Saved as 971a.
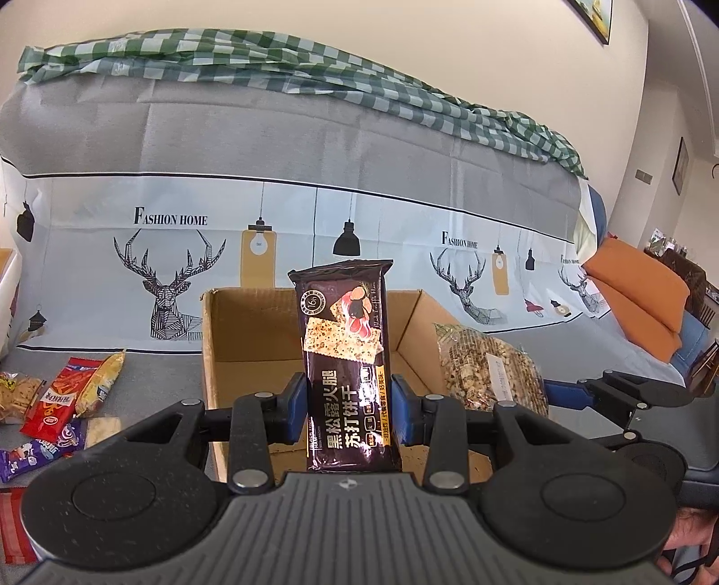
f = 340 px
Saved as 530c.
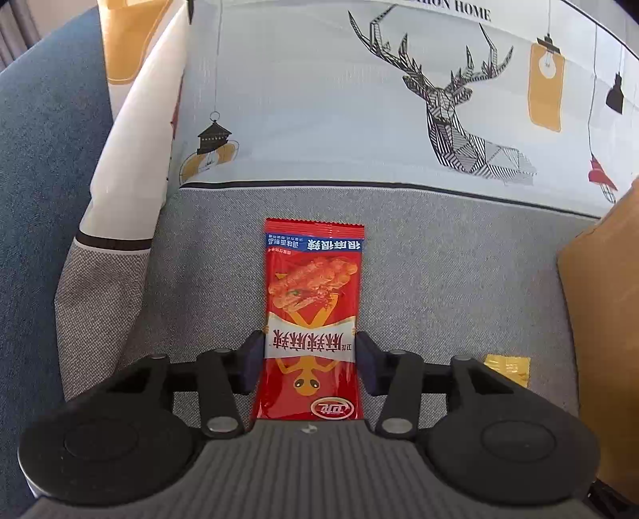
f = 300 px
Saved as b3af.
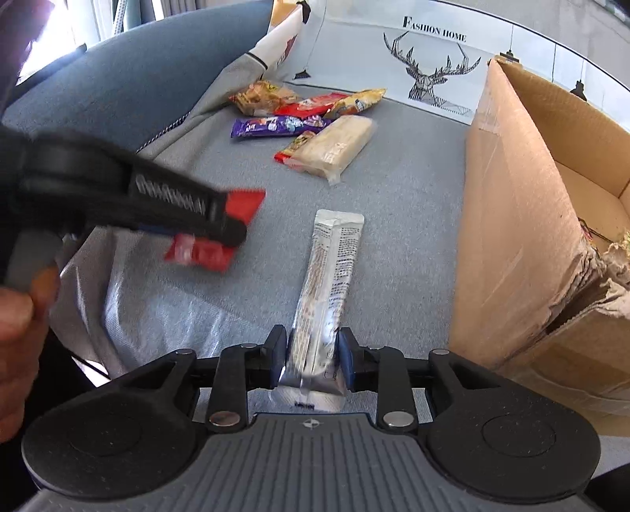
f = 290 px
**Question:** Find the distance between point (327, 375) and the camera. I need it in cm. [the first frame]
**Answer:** About 14.7 centimetres from the camera.

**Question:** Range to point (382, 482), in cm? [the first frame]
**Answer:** Approximately 6.1 centimetres.

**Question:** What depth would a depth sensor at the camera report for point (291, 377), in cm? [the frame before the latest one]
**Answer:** Looks like 14.0 centimetres.

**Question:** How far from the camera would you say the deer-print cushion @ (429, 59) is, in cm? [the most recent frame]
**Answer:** About 43.6 centimetres.

